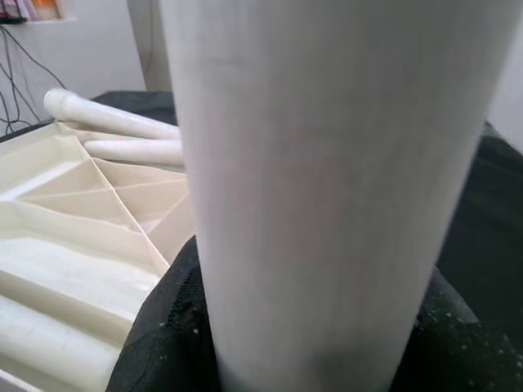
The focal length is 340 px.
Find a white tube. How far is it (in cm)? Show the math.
Location: (142, 128)
Edge pixels: (107, 131), (115, 108)
Size in the image = sqrt((115 - 107)**2 + (131 - 108)**2) = 24 px
Real size ~ 3.0 cm
Depth = focal length * real size / size in the image = 340 * 3.0 / 24 = 42.5 cm
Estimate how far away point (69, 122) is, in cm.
42.6
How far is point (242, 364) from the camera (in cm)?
5.9
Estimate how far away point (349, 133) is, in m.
0.049
